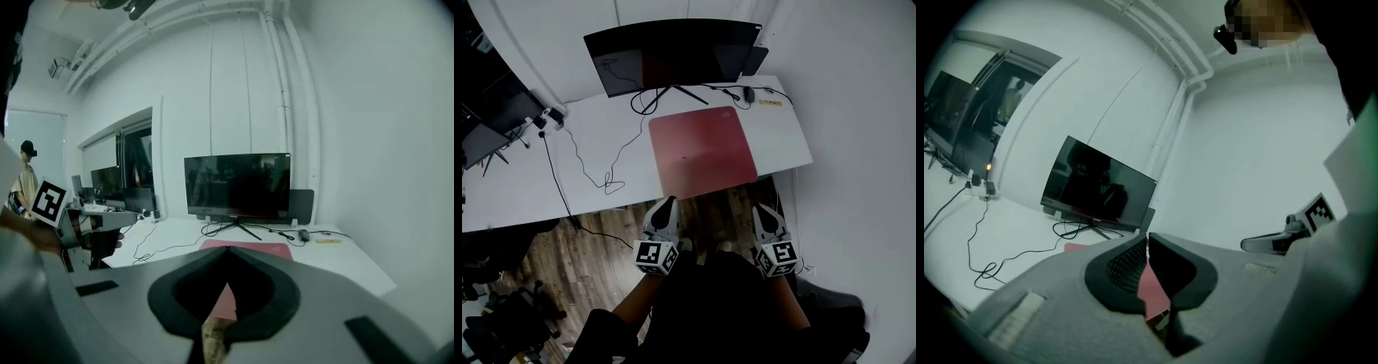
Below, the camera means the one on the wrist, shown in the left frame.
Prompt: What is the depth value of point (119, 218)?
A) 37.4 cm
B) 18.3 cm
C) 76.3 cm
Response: B) 18.3 cm

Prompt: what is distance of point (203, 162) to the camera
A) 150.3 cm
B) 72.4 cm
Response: B) 72.4 cm

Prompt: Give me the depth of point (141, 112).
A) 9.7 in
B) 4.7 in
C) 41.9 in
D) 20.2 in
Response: C) 41.9 in

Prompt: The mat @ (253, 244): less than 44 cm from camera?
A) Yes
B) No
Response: B) No

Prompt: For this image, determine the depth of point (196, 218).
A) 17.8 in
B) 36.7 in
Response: B) 36.7 in

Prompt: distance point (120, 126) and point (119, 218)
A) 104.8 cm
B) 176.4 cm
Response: B) 176.4 cm

